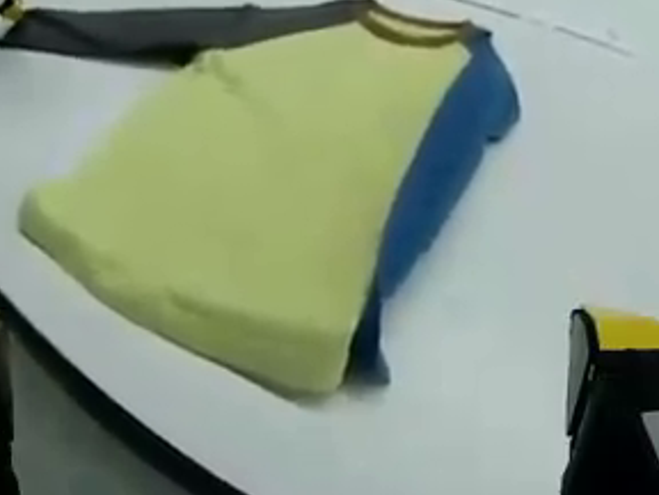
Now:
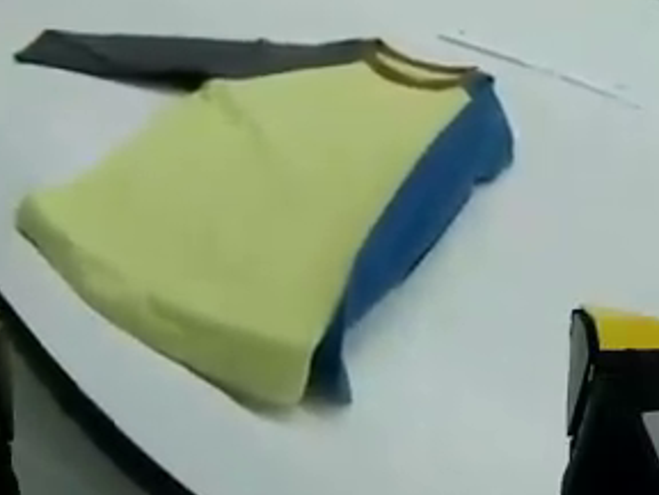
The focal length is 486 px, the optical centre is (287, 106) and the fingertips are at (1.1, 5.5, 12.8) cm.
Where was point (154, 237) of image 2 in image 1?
[164, 225]
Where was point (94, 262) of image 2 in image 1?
[105, 258]
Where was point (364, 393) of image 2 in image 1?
[401, 370]
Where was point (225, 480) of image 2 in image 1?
[264, 471]
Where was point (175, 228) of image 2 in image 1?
[185, 213]
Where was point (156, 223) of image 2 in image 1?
[165, 210]
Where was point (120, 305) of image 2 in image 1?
[137, 302]
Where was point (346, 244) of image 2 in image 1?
[367, 215]
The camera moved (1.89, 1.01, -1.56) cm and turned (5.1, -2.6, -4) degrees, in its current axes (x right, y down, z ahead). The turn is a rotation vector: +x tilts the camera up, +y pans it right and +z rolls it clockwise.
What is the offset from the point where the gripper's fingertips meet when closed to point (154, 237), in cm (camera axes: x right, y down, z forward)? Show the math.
Match in image 1: (164, 225)
Lens distortion: too large to triangulate
Estimated depth ≈ 32.6 cm
Right of the camera ≈ -9.4 cm
Down from the camera ≈ 9.2 cm
Offset = (right, down, depth) − fingertips = (-9.4, 9.2, 32.6) − (1.1, 5.5, 12.8) = (-10.5, 3.7, 19.8) cm
Would the fingertips close on that exact spot? no
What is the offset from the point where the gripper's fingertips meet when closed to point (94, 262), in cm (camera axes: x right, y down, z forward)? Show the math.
Match in image 1: (105, 258)
Lens distortion: too large to triangulate
Estimated depth ≈ 29.8 cm
Right of the camera ≈ -13.0 cm
Down from the camera ≈ 10.5 cm
Offset = (right, down, depth) − fingertips = (-13.0, 10.5, 29.8) − (1.1, 5.5, 12.8) = (-14.1, 5.0, 17.0) cm
Would the fingertips close on that exact spot? no
